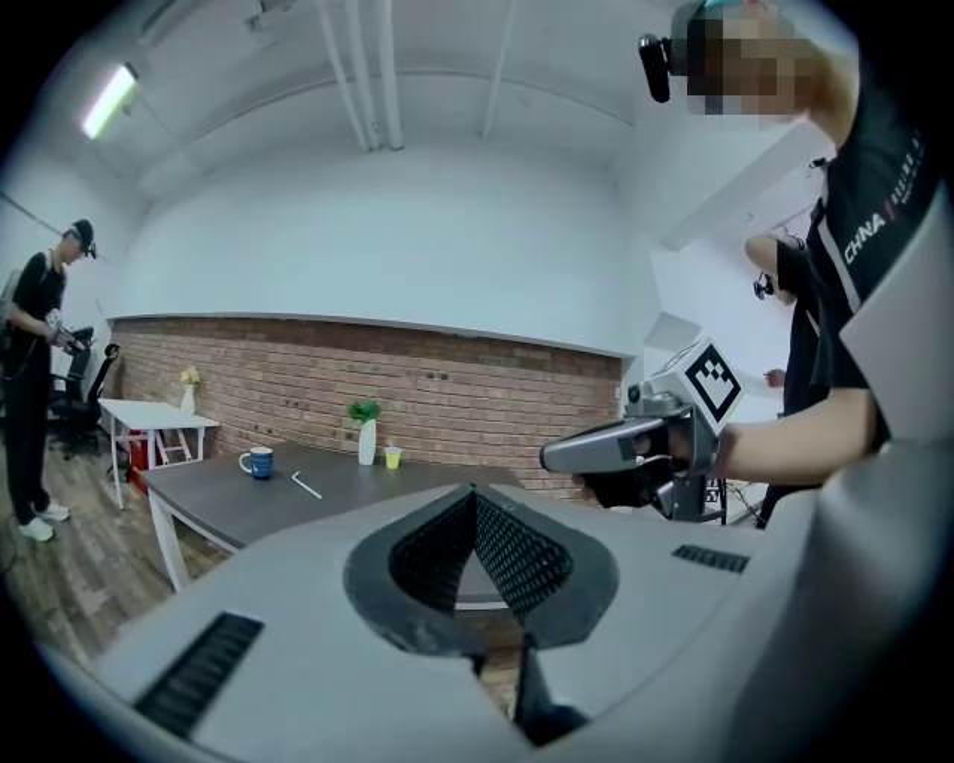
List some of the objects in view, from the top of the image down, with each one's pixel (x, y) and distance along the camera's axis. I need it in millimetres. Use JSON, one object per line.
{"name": "green plant", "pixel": [364, 412], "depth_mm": 939}
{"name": "white vase", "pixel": [367, 438], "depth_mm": 941}
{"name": "yellow cup", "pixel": [392, 455], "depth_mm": 950}

